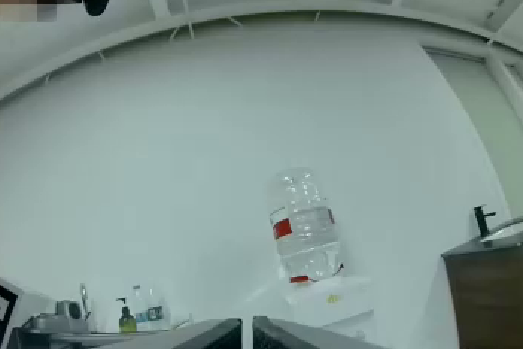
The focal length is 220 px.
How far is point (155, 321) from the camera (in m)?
0.875
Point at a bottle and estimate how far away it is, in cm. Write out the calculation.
Pixel: (300, 215)
Edge pixels: (274, 232), (332, 217)
Span in pixels = √((332 - 274)² + (232 - 217)²) = 60 px
True span ≈ 22.8 cm
Distance from the camera = focal length × true span / span in pixels = 220 × 22.8 / 60 = 83.6 cm
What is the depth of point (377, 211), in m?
1.110
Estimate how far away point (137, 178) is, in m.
1.193
